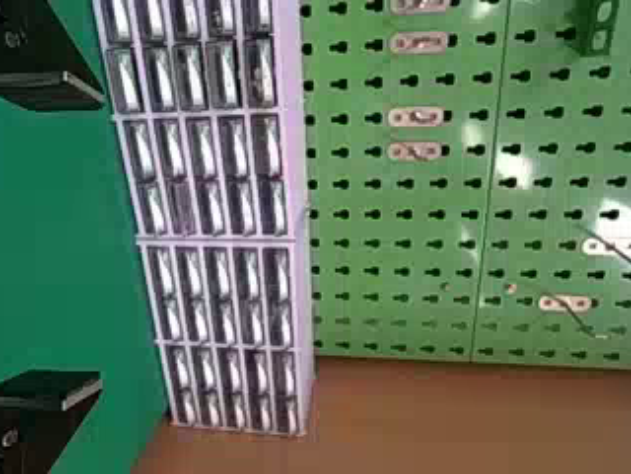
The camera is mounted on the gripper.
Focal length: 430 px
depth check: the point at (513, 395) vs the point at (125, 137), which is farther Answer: The point at (513, 395)
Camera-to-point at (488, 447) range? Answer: 0.642 m
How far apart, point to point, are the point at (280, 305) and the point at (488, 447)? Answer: 0.382 m
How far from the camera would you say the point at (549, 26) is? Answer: 0.568 m
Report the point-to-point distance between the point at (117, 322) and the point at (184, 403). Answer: 0.206 m
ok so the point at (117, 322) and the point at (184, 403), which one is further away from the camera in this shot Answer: The point at (184, 403)
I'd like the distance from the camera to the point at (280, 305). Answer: 0.585 m
